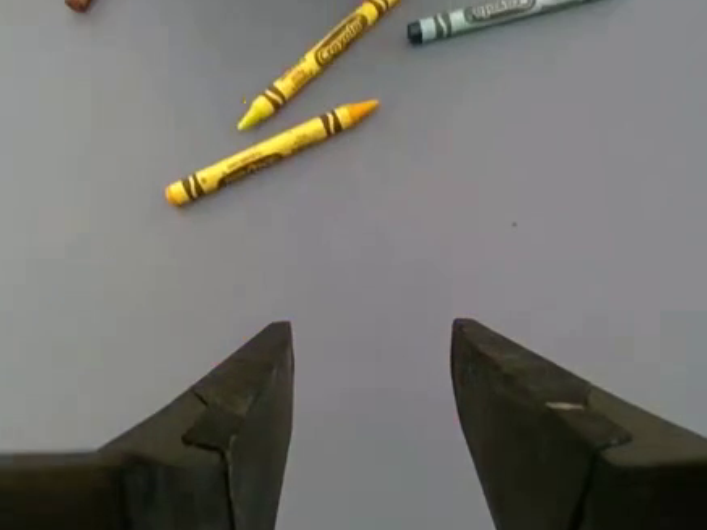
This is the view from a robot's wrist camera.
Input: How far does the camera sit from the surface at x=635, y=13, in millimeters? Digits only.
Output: 216
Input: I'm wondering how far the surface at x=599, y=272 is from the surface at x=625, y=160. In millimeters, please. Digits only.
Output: 44
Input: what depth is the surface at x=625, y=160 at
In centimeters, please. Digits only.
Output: 19.9
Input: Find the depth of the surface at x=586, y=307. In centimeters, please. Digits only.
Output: 18.6
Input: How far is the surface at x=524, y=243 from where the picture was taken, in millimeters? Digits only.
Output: 194
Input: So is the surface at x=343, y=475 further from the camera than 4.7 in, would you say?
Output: Yes
